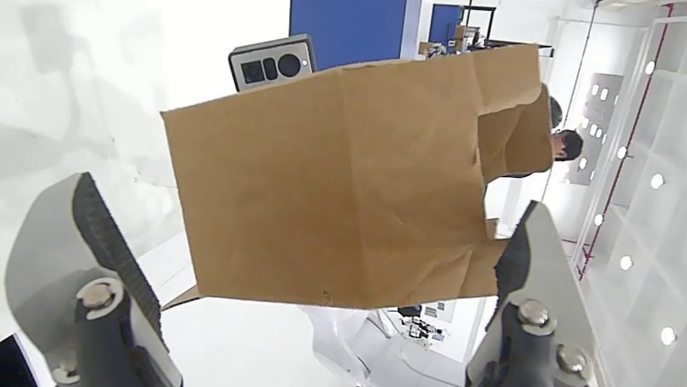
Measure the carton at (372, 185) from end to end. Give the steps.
Real size ≈ 14.9 cm
Edge pixels: (182, 208), (550, 165)
Size in pixels = √((550 − 182)² + (208 − 165)²) = 371 px
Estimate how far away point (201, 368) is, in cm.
208.6
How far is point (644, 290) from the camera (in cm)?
583.1
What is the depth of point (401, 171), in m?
0.128
